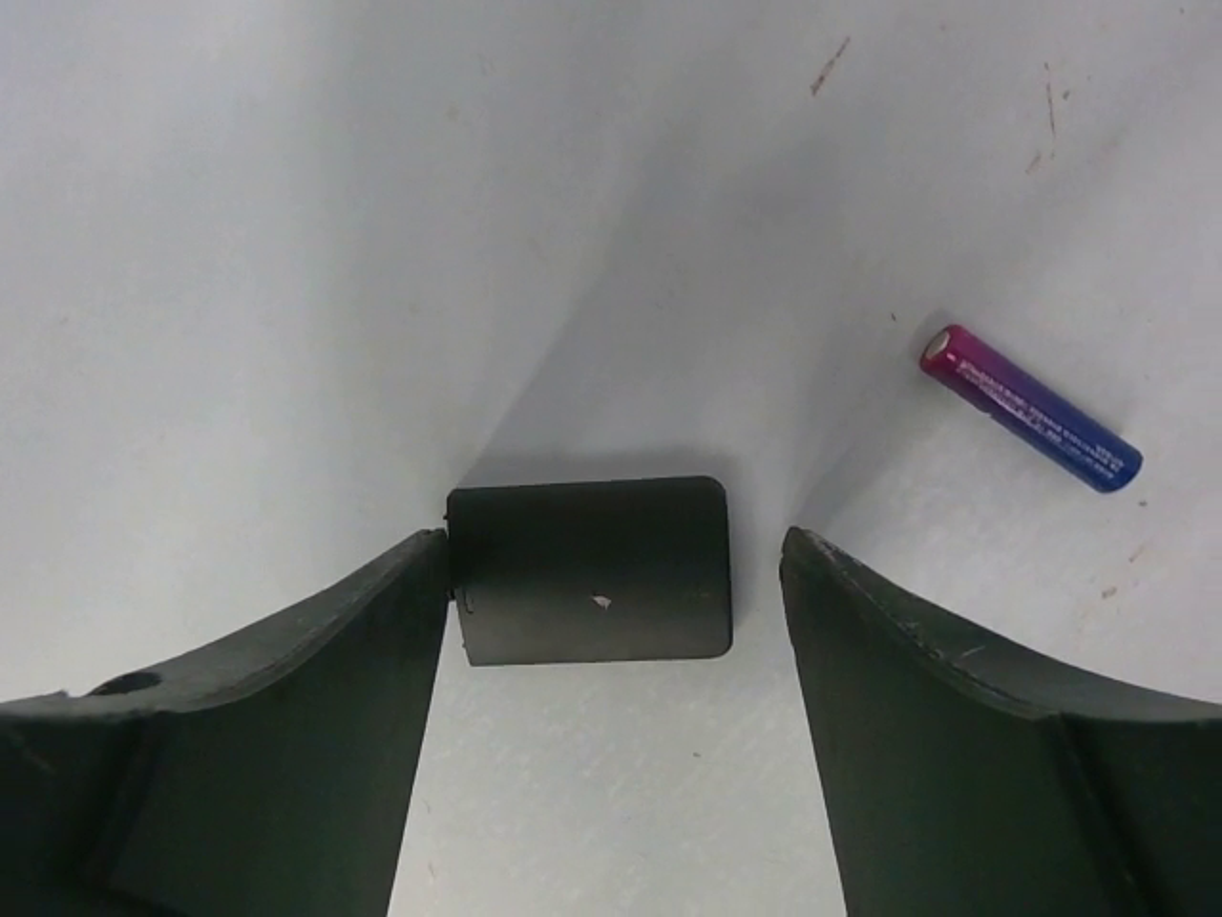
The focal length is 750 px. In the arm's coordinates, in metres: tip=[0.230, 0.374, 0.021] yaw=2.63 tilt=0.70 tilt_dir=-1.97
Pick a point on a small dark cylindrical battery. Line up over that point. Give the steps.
Small dark cylindrical battery: pixel (608, 572)
Going straight down, the gripper lands at: (613, 548)
Error right in the image ≈ -0.001 m
Error up in the image ≈ -0.005 m
Image right, in the arm's axes = (cos(yaw), sin(yaw)) = (cos(2.63), sin(2.63)) = (-0.872, 0.490)
Image up, in the arm's axes = (-sin(yaw), cos(yaw)) = (-0.490, -0.872)
Move = error right · image right + error up · image up = -0.001 · (-0.872, 0.490) + (-0.005) · (-0.490, -0.872) = (0.003, 0.004) m
New position = tip + move = (0.230, 0.374) + (0.003, 0.004) = (0.233, 0.378) m
Length of the move = √(0.003² + 0.004²) = 0.005 m
Lined up to begin with (within 0.02 m)? 0.005 < 0.02, so yes
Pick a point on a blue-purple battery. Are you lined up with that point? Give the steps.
Blue-purple battery: pixel (957, 358)
Going straight down, the gripper lands at: (613, 548)
Error right in the image ≈ 0.062 m
Error up in the image ≈ 0.037 m
Image right, in the arm's axes = (cos(yaw), sin(yaw)) = (cos(2.63), sin(2.63)) = (-0.872, 0.490)
Image up, in the arm's axes = (-sin(yaw), cos(yaw)) = (-0.490, -0.872)
Move = error right · image right + error up · image up = 0.062 · (-0.872, 0.490) + 0.037 · (-0.490, -0.872) = (-0.072, -0.002) m
New position = tip + move = (0.230, 0.374) + (-0.072, -0.002) = (0.158, 0.372) m
Length of the move = √((-0.072)² + (-0.002)²) = 0.072 m
Lined up (within 0.02 m)? 0.072 ≥ 0.02, so no
